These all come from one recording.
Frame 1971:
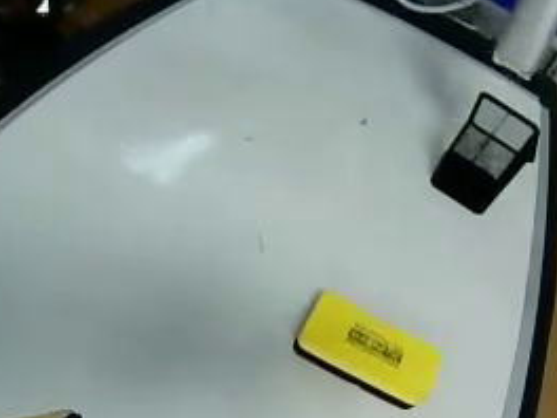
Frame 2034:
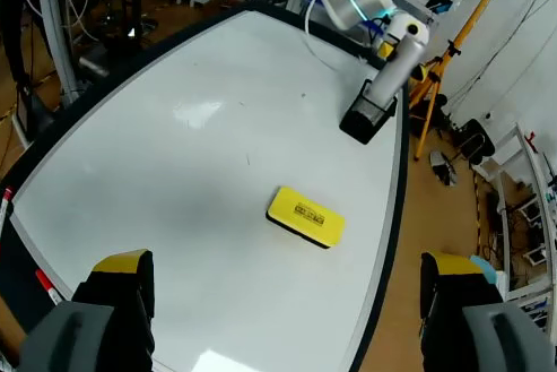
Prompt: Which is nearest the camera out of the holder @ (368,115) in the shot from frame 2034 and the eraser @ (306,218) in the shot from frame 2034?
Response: Between the holder @ (368,115) in the shot from frame 2034 and the eraser @ (306,218) in the shot from frame 2034, the one closer to the camera is the eraser.

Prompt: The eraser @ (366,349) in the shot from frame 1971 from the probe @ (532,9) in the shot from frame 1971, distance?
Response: The 3D distance between the eraser @ (366,349) in the shot from frame 1971 and the probe @ (532,9) in the shot from frame 1971 comes to 33.5 cm.

